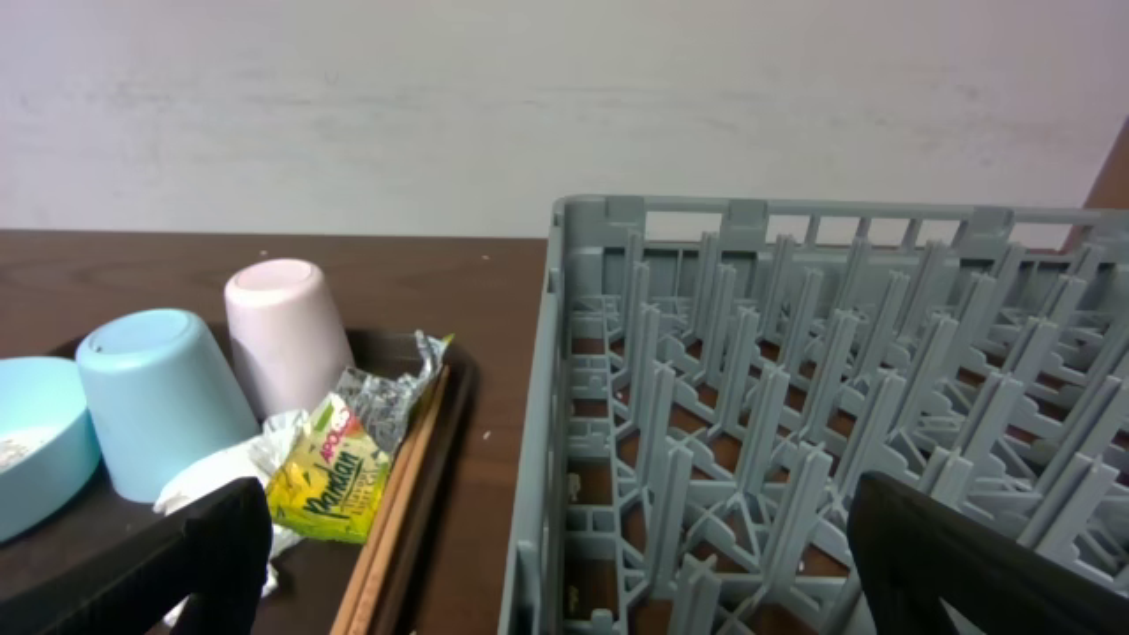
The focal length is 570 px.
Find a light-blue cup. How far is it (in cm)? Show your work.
Location: (166, 403)
Endpoints: (115, 319), (190, 463)
Apparent size = √((190 - 115)² + (463 - 319)²) = 162 px
Real size ≈ 8.4 cm
Distance from the camera = focal length · real size / apparent size = 570 · 8.4 / 162 = 29.6 cm
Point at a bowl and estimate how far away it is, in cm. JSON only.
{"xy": [48, 466], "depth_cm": 27.5}
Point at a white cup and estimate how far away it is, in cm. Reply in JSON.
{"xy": [291, 355], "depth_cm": 33.6}
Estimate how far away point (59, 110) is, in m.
0.557
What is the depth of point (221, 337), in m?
0.435
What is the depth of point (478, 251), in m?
0.589
